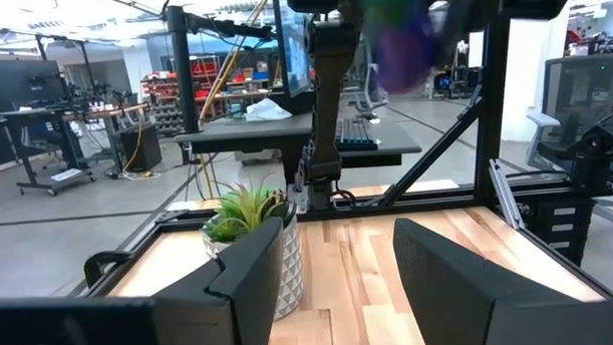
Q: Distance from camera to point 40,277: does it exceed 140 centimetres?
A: Yes.
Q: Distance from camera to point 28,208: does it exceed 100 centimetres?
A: Yes.
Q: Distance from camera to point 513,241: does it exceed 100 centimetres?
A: No.
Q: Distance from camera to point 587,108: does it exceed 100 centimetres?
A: Yes.
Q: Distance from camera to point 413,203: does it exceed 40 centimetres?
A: Yes.
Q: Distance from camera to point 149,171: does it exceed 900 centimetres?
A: No.
